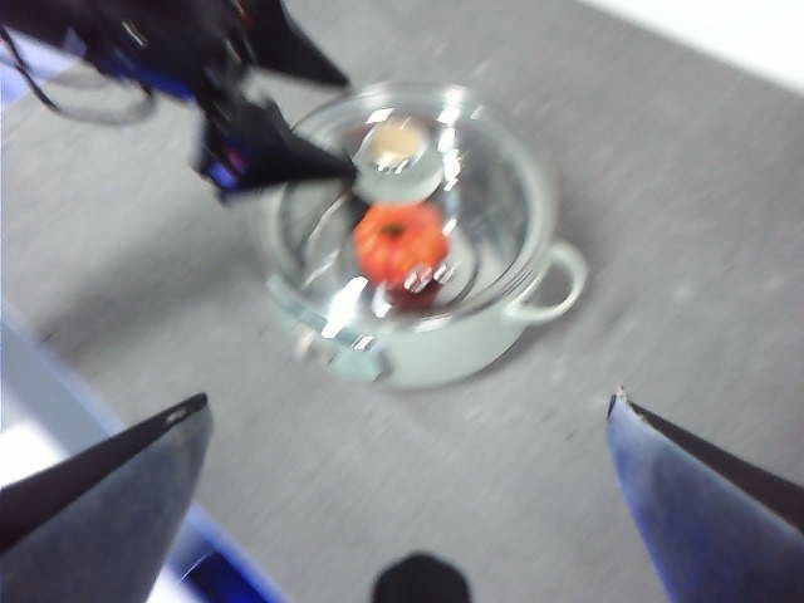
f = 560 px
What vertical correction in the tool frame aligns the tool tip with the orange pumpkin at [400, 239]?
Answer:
Down 5.0 centimeters
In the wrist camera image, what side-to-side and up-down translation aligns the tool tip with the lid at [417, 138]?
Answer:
Right 0.5 centimeters; up 3.3 centimeters
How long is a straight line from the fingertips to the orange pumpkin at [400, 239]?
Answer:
About 34.2 centimeters
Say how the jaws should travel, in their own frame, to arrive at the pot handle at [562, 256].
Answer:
Right 11.6 centimeters; down 5.5 centimeters; forward 30.3 centimeters
